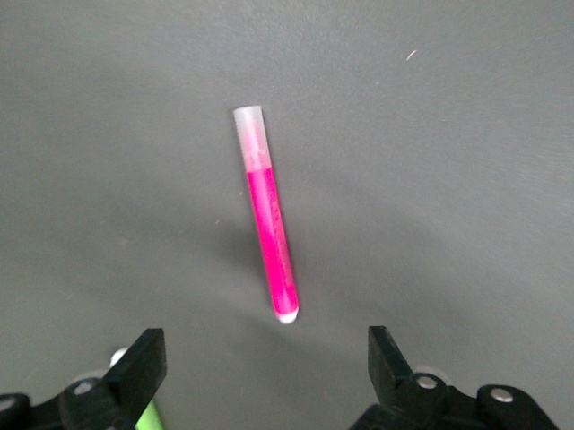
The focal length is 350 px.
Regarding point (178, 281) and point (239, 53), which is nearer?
point (239, 53)

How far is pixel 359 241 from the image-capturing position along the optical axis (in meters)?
0.214

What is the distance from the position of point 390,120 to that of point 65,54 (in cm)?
19.2

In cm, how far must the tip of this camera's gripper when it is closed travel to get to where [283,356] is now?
8.2

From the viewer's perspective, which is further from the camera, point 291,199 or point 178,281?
point 178,281

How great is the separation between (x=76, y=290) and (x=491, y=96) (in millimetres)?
288

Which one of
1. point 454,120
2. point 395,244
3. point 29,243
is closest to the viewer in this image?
point 454,120

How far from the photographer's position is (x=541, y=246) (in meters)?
0.206

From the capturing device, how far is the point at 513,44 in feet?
0.593

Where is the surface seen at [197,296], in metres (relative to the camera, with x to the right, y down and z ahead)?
(-0.062, 0.053, 0.234)

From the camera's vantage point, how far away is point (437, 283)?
0.217 meters

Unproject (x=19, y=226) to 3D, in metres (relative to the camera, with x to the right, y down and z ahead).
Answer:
(-0.182, 0.005, 0.231)

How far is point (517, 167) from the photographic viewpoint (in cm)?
19.6

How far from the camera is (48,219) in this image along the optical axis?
22.8cm

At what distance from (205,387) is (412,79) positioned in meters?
0.245

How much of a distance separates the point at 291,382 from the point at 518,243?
0.173 m

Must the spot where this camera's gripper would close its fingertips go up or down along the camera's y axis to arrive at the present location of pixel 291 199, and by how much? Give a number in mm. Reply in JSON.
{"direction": "up", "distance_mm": 74}

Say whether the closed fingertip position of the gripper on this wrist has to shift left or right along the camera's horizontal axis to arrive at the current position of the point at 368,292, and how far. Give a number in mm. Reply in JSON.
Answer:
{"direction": "right", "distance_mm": 60}

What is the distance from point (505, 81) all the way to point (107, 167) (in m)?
0.236

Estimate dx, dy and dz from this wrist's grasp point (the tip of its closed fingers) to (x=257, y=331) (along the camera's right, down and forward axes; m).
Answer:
(-0.011, 0.014, 0.072)

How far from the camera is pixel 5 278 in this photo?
9.53 inches

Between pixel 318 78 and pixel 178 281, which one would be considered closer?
pixel 318 78

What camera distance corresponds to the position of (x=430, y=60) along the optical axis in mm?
186

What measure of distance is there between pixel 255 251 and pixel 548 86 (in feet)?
0.619

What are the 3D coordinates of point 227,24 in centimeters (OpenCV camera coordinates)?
(-3.4, -10.7, 19.0)

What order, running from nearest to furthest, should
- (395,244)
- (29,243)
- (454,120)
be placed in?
(454,120), (395,244), (29,243)

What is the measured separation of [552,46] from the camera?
0.180 metres
